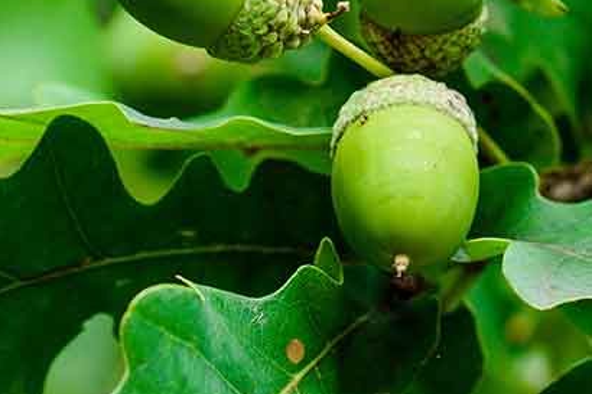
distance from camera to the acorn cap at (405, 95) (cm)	27.3
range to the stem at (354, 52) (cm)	27.7
